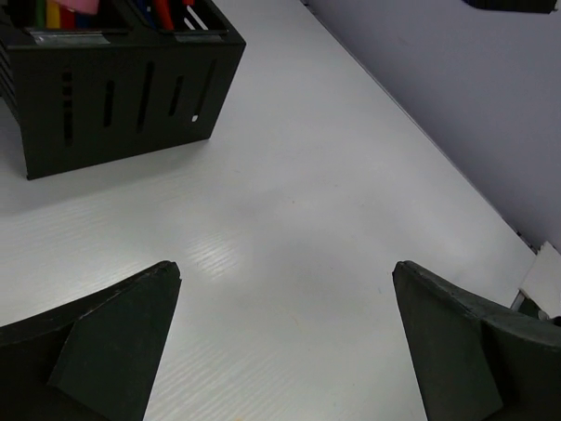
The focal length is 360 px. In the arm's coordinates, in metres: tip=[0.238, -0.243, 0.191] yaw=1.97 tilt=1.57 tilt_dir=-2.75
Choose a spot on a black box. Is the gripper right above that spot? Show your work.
Black box: pixel (122, 93)
Going straight down, the gripper lands at: (190, 384)
Error right in the image: about -0.110 m
Error up in the image: about 0.187 m
Image right, in the arm's axes = (cos(yaw), sin(yaw)) = (cos(1.97), sin(1.97)) = (-0.389, 0.921)
Image up, in the arm's axes = (-sin(yaw), cos(yaw)) = (-0.921, -0.389)
Move = error right * image right + error up * image up = -0.110 * (-0.389, 0.921) + 0.187 * (-0.921, -0.389) = (-0.129, -0.174) m
Target = tip + move = (0.238, -0.243) + (-0.129, -0.174) = (0.109, -0.417) m
Length of the move = sqrt((-0.129)^2 + (-0.174)^2) = 0.217 m
Lined up (within 0.02 m)? 0.217 >= 0.02, so no
